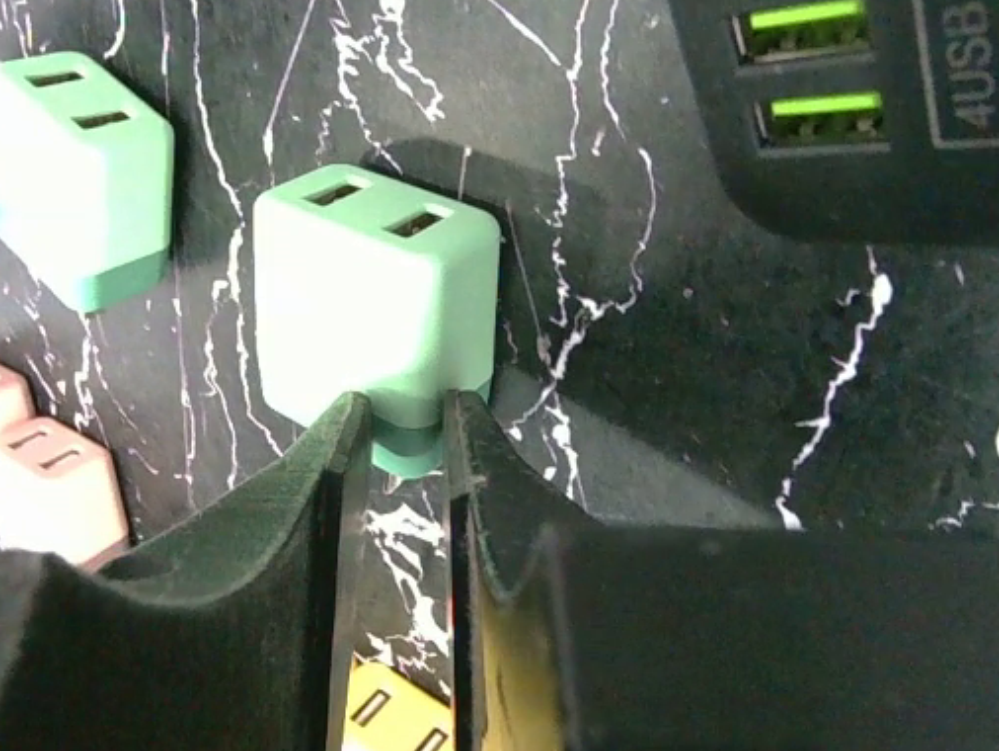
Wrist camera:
Where along the depth axis is the green socket cube at [79, 141], counting from the camera in millimetres? Tell me briefly.
Answer:
Around 178 mm.
How far is the green socket cube at [79, 141] laterally from where the fingertips are in millimetres? Tell me briefly.
Answer:
Close to 69 mm to the left.
